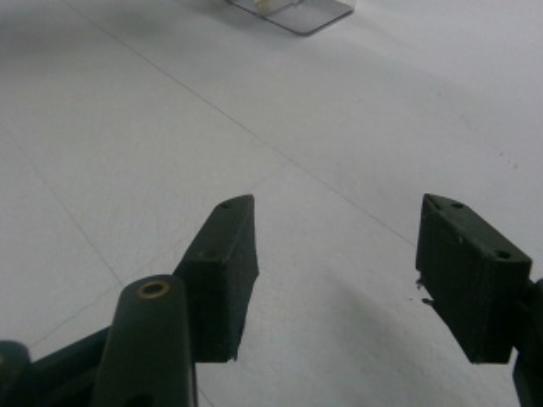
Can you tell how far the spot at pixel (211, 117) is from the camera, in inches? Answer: 8.2 in
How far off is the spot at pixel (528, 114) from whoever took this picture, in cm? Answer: 18.7 cm
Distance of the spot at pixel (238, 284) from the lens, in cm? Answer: 8.3 cm
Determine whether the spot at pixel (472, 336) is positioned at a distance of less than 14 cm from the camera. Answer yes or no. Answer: Yes
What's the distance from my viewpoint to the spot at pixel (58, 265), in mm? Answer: 159 mm
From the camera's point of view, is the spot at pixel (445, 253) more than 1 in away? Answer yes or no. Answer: Yes
